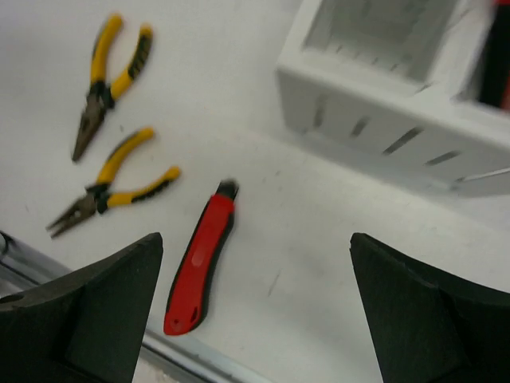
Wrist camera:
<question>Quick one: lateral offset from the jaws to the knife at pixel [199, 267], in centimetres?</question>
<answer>The sideways correction needed to align the end effector with the knife at pixel [199, 267] is 5 centimetres left.</answer>
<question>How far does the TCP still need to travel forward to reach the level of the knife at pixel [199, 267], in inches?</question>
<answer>Only counting the approach direction, the knife at pixel [199, 267] is forward of the fingertip plane by 2 inches.</answer>
